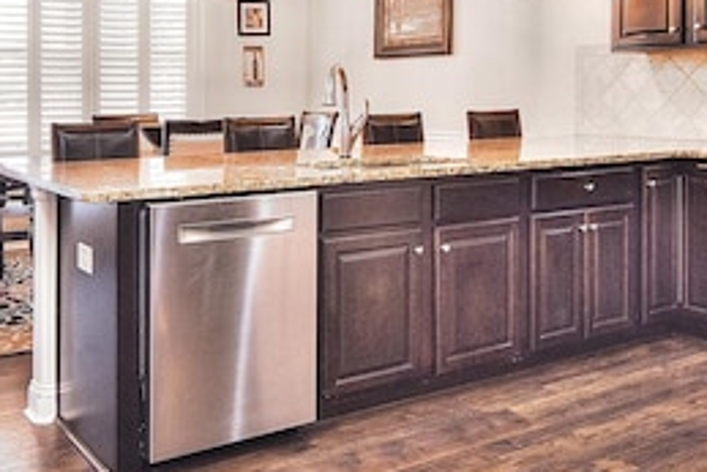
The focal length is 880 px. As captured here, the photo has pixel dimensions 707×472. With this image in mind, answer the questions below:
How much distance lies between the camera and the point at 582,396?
3.69m

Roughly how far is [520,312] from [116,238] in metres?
1.85

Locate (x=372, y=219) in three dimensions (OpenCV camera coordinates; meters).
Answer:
(0.06, -0.07, 3.26)

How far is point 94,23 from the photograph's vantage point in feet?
21.3

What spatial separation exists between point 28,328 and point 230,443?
1.79 m

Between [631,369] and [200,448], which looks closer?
[200,448]

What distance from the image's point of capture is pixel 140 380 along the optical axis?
2787mm

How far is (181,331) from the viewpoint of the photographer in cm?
282

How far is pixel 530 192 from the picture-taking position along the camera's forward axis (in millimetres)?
3774

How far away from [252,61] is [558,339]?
4.27 metres

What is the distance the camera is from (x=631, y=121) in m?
5.10

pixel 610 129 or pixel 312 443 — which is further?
pixel 610 129

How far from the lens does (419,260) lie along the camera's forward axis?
344 centimetres

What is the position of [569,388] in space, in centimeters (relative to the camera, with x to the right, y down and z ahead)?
(84, 59, 377)

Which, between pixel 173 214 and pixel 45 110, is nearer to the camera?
pixel 173 214

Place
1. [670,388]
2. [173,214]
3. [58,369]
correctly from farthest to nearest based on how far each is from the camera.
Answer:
[670,388]
[58,369]
[173,214]

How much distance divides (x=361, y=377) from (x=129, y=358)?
0.95m

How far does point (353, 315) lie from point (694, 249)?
193 centimetres

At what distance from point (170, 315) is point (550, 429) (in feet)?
4.72

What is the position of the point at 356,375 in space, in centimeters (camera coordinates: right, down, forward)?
(0, 49, 334)

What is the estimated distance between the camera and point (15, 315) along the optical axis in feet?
15.0

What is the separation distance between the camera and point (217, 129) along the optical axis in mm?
5545

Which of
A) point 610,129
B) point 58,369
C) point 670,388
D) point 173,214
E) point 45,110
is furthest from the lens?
point 45,110
